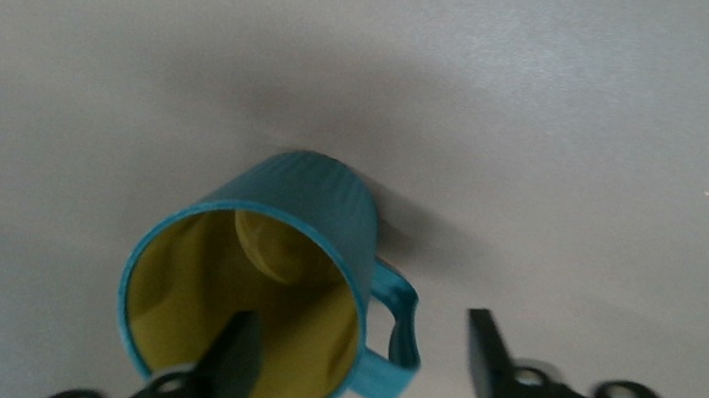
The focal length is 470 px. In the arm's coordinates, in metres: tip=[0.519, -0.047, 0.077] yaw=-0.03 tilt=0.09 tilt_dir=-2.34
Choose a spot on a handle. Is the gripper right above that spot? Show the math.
Handle: at (382, 379)
Going straight down, the gripper lands at: (363, 327)
Offset right in the picture ≈ 0.007 m
Offset up in the picture ≈ -0.021 m
Picture right, in the arm's axes = (cos(yaw), sin(yaw)) = (cos(-0.03), sin(-0.03)) = (1.000, -0.030)
Picture up, in the arm's axes = (-sin(yaw), cos(yaw)) = (0.030, 1.000)
Move = offset right × picture right + offset up × picture up = 0.007 × (1.000, -0.030) + (-0.021) × (0.030, 1.000) = (0.006, -0.021) m
Target = tip + move = (0.519, -0.047) + (0.006, -0.021) = (0.525, -0.068) m
Length of the move = √(0.006² + (-0.021)²) = 0.022 m
Lined up (within 0.02 m)? 0.022 ≥ 0.02, so no
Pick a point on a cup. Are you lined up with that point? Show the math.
Cup: at (281, 244)
Going straight down, the gripper lands at: (363, 327)
Offset right in the picture ≈ -0.048 m
Offset up in the picture ≈ 0.003 m
Picture right, in the arm's axes = (cos(yaw), sin(yaw)) = (cos(-0.03), sin(-0.03)) = (1.000, -0.030)
Picture up, in the arm's axes = (-sin(yaw), cos(yaw)) = (0.030, 1.000)
Move = offset right × picture right + offset up × picture up = -0.048 × (1.000, -0.030) + 0.003 × (0.030, 1.000) = (-0.048, 0.004) m
Target = tip + move = (0.519, -0.047) + (-0.048, 0.004) = (0.471, -0.043) m
Length of the move = √((-0.048)² + 0.004²) = 0.048 m
Lined up (within 0.02 m)? 0.048 ≥ 0.02, so no
